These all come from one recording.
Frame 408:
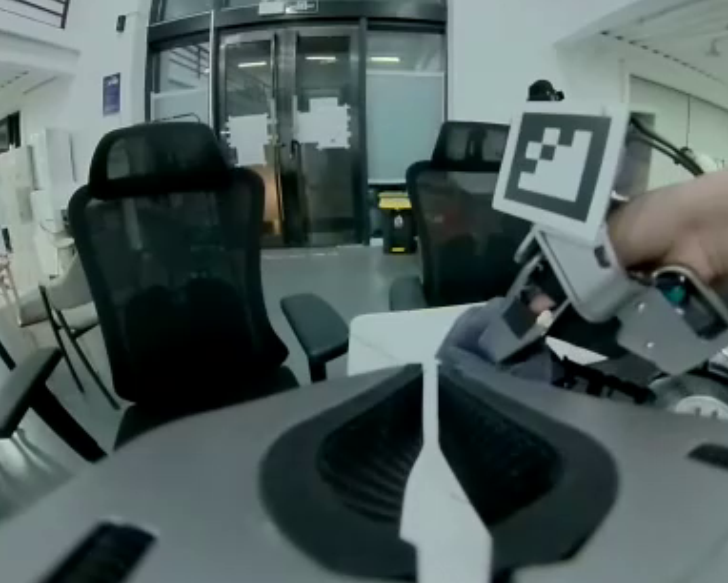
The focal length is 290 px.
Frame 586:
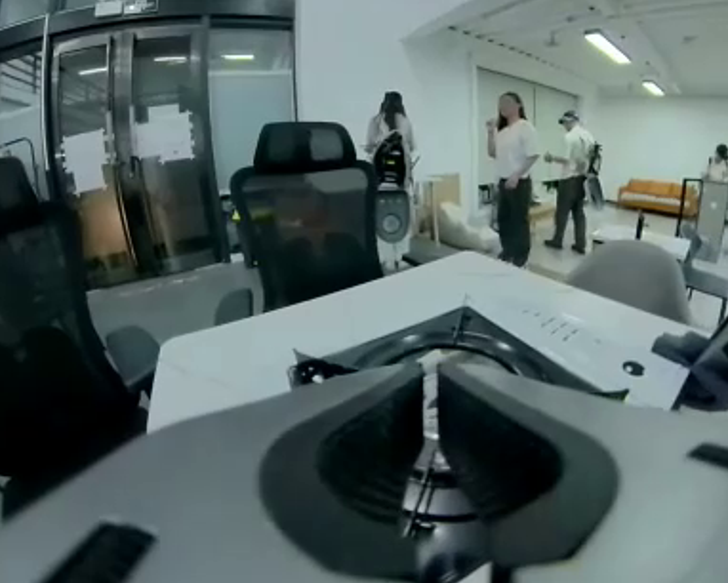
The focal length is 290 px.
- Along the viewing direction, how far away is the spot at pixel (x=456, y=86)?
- Roughly 2.92 m
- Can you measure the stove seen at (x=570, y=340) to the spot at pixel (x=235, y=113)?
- Roughly 3.25 m
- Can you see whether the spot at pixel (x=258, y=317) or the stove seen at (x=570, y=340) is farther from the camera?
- The spot at pixel (x=258, y=317)
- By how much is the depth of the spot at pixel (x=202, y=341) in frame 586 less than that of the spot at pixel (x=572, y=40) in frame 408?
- 1.24 m
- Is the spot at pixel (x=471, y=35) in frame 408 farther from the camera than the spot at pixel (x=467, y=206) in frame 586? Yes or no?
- No
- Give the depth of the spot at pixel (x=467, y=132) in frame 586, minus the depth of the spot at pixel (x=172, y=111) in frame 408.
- 0.57 m
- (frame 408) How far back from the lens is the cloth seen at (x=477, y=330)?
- Roughly 0.23 m
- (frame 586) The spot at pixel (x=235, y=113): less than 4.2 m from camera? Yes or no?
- Yes
